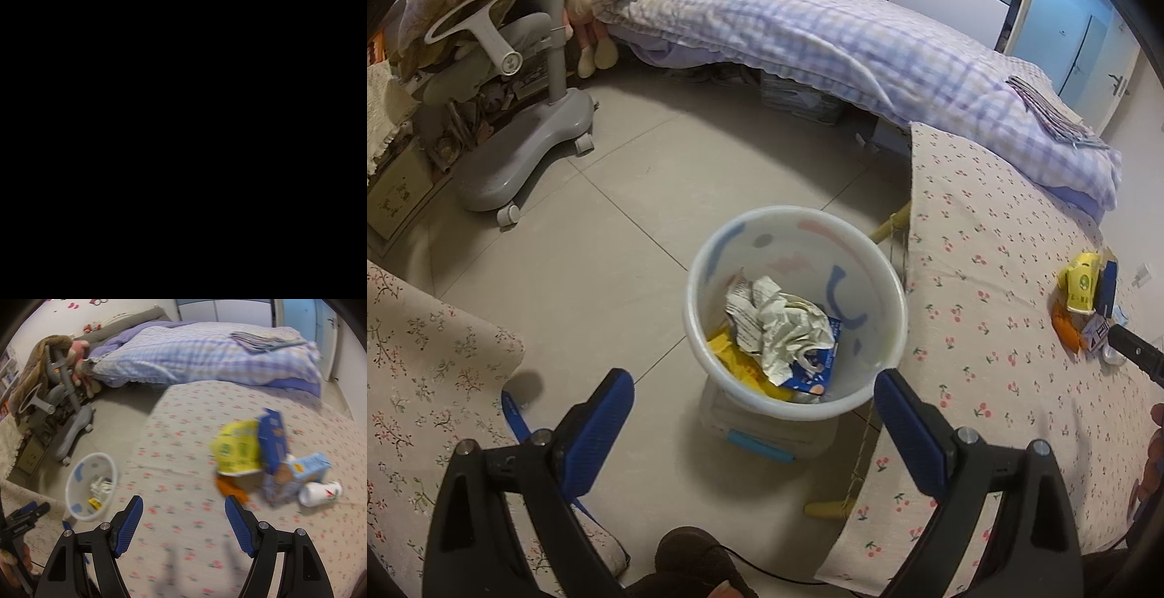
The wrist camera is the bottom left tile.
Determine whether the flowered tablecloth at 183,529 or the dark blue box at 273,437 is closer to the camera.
The dark blue box

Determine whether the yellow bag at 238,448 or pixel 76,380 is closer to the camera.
The yellow bag at 238,448

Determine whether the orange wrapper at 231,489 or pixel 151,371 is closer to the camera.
The orange wrapper at 231,489

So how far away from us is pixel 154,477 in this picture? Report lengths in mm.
About 249 mm

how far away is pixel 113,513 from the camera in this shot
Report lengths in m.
About 0.233 m

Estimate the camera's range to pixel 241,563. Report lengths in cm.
About 14.9 cm

